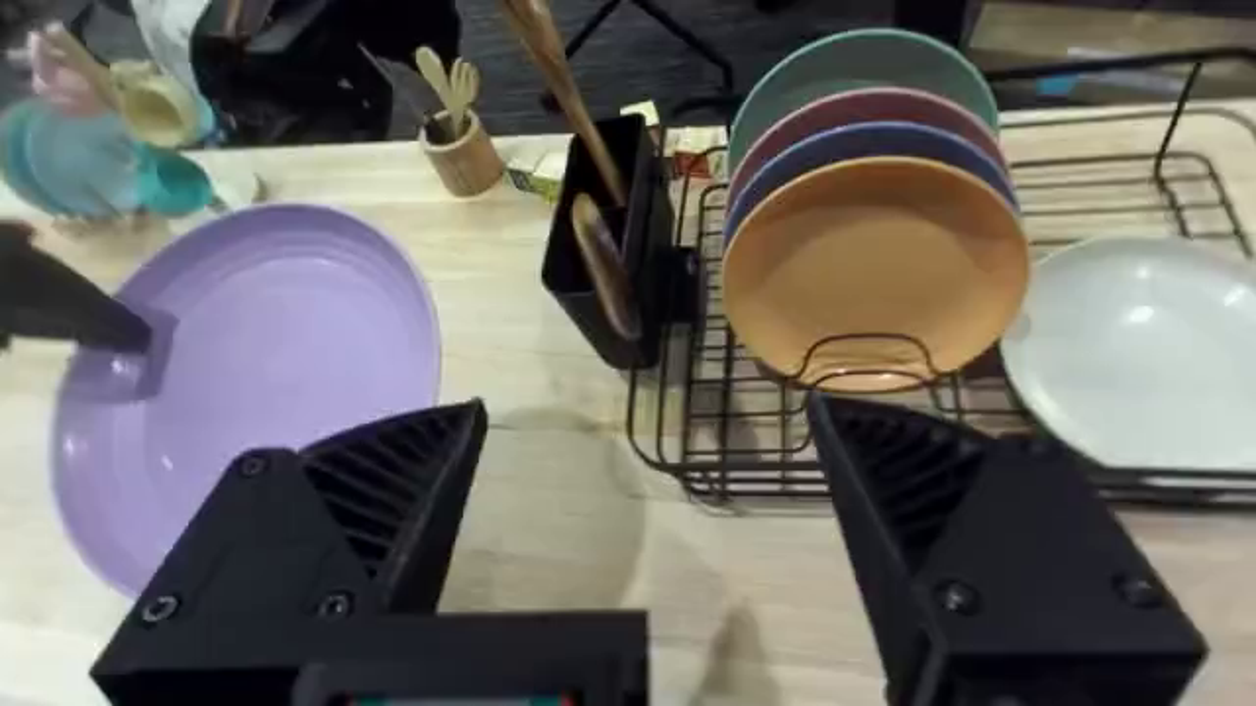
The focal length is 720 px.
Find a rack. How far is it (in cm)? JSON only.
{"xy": [1178, 481], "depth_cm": 40.2}
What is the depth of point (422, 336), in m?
0.299
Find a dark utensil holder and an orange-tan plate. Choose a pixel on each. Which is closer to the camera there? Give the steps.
Dark utensil holder: at (611, 257), depth ≈ 30.2 cm
Orange-tan plate: at (874, 265), depth ≈ 44.0 cm
Depths: 30.2 < 44.0
Closer to the camera: dark utensil holder
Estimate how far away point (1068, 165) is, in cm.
55.3
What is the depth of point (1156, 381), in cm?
43.8
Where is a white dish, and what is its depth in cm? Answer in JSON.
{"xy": [1139, 342], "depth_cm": 45.3}
